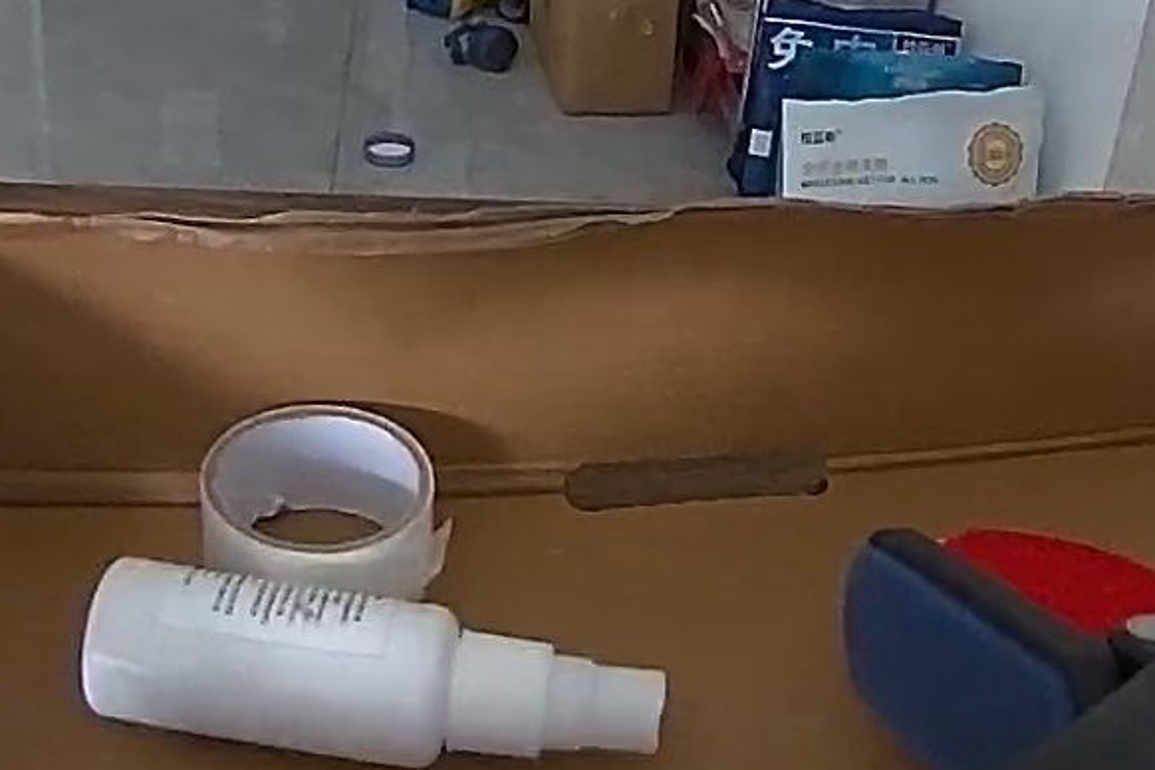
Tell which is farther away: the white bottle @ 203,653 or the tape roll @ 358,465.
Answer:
The tape roll sits farther back.
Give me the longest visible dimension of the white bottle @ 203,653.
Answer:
About 10 cm, I think.
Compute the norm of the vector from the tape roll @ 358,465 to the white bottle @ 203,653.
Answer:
6 cm or so.
